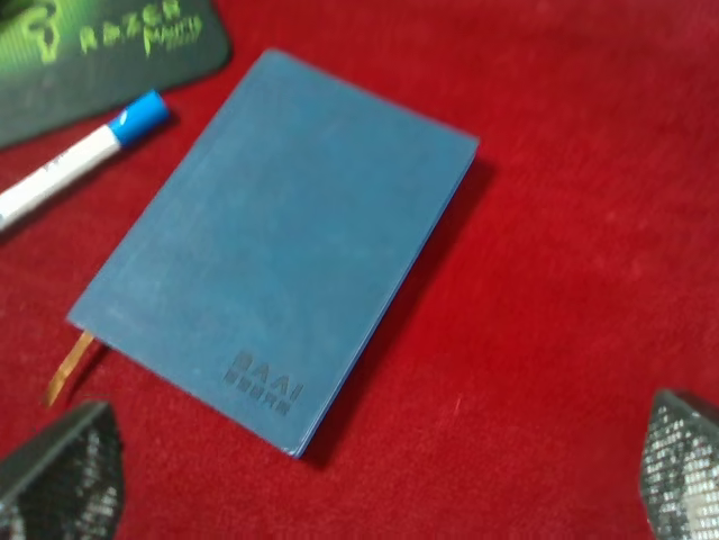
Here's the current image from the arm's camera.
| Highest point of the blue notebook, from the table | 1.9cm |
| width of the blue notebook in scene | 15.4cm |
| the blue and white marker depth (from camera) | 43.6cm |
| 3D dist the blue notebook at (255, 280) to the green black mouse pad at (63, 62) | 21.6cm |
